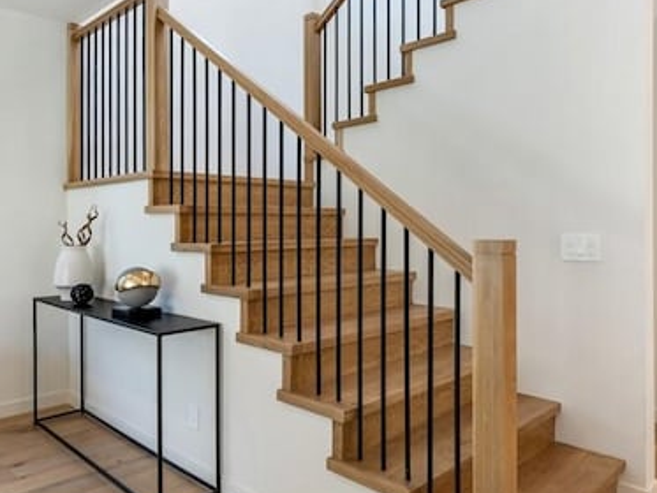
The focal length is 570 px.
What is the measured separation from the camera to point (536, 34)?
270cm

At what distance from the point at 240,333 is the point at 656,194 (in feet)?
8.90

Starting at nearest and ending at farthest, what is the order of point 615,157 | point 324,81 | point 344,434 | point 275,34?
point 344,434
point 615,157
point 324,81
point 275,34

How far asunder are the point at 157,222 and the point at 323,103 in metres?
1.56

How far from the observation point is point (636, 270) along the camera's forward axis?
2.42 metres

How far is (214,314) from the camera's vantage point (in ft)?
8.04

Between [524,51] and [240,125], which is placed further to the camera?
[240,125]

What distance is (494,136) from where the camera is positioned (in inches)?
112

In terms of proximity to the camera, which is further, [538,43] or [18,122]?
[18,122]

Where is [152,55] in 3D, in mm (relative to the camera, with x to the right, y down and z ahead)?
(-914, -981, 2956)

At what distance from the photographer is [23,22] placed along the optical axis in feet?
11.1

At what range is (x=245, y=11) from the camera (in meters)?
4.48

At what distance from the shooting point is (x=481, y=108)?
2890mm

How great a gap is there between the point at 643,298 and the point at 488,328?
1197mm

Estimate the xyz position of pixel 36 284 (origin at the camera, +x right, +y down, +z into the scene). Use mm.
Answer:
(-1802, 235, 3418)

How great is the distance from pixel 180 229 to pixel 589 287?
1857mm

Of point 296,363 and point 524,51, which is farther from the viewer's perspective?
point 524,51

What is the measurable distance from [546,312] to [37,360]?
291 centimetres

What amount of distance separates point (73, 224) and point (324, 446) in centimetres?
236

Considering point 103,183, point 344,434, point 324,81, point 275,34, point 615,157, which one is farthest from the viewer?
point 275,34

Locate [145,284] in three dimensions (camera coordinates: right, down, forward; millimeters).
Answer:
(-834, 174, 2550)

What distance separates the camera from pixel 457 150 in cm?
298

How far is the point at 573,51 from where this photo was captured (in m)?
2.58
